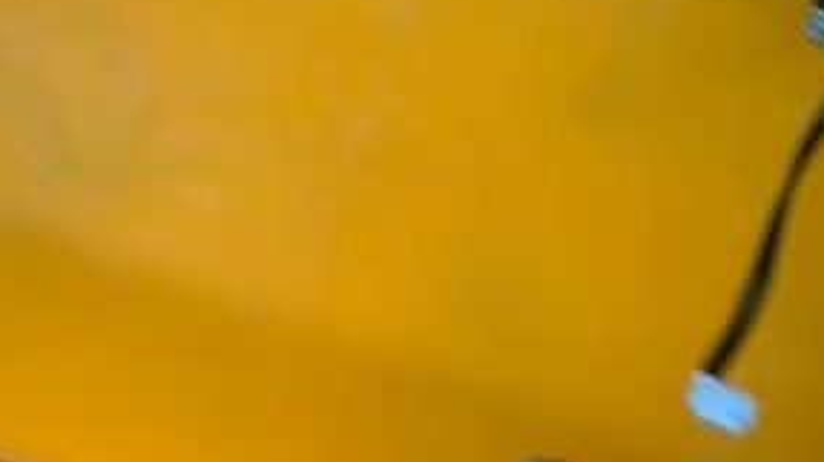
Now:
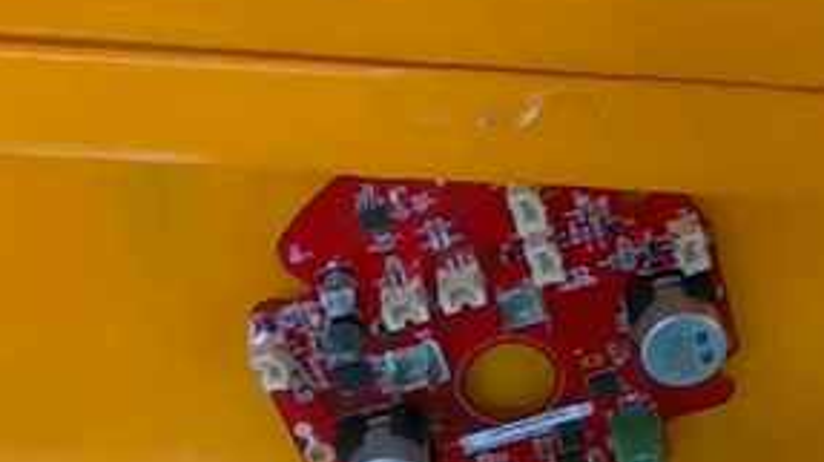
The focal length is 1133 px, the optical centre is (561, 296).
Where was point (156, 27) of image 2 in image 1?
out of view
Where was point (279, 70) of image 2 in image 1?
out of view
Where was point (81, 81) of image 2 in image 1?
out of view
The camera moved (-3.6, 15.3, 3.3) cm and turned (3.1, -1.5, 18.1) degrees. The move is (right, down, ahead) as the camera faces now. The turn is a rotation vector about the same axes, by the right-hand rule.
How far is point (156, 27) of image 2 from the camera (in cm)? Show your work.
Match in image 1: out of view, so can't triangulate
Estimated depth ≈ 14.3 cm
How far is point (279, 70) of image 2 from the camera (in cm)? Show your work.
Match in image 1: out of view, so can't triangulate
Estimated depth ≈ 14.5 cm
